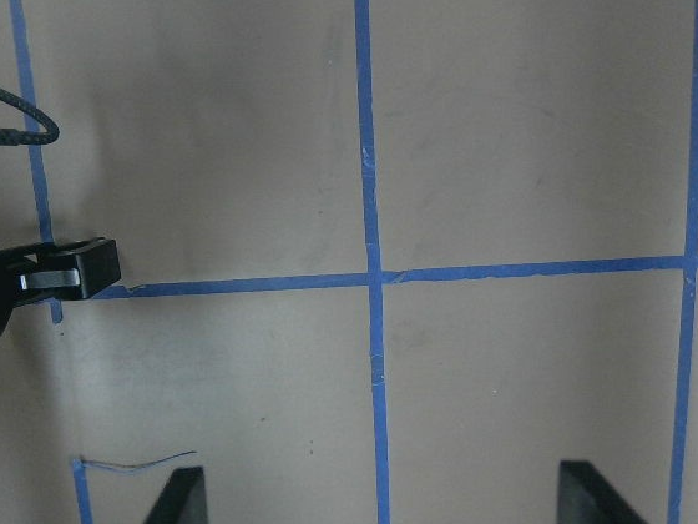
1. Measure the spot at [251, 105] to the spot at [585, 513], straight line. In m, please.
Approximately 0.358 m.
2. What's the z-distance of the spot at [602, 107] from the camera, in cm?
Approximately 42.4 cm.
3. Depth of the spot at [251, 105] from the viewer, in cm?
Looks like 41.9 cm.
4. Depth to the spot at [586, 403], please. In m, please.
Close to 0.463 m.
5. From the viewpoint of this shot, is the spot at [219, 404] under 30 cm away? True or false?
False.
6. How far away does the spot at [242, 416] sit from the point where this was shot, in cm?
Depth: 46.1 cm.
